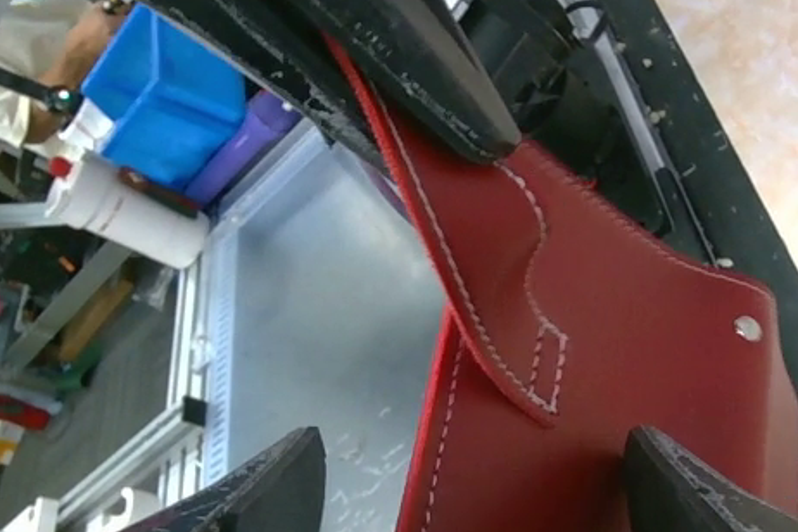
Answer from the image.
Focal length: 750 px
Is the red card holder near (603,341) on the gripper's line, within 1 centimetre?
No
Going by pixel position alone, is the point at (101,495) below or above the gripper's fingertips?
Below
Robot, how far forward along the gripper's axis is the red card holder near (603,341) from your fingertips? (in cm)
1.0 centimetres
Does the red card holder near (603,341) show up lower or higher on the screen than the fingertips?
Higher
